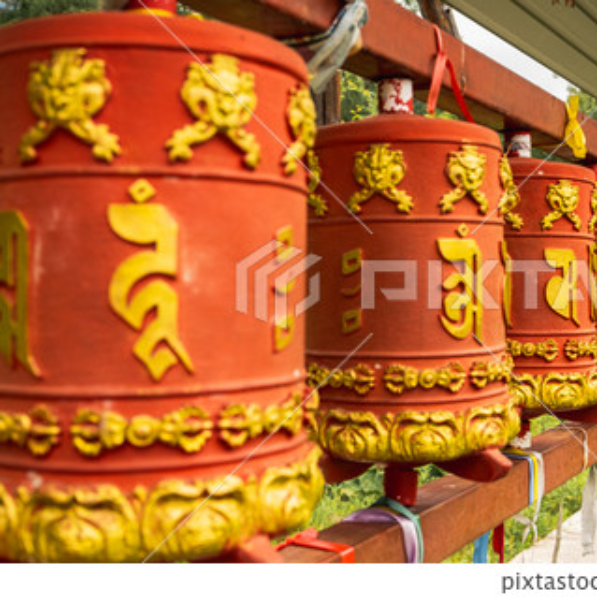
* **the red ribbon at (440, 77) depth from viewpoint:** 2.1m
* **the yellow ribbon at (575, 130) depth from viewpoint:** 2.6m
* **the spot at pixel (418, 315) depth from viewpoint:** 2.0m
* **the spot at pixel (567, 107) depth from viewpoint:** 2.6m
* **the spot at pixel (481, 283) depth from viewpoint:** 2.1m
* **the spot at pixel (167, 309) depth from viewpoint:** 1.6m
* **true distance the yellow ribbon at (575, 130) to the red ribbon at (440, 77):** 0.6m
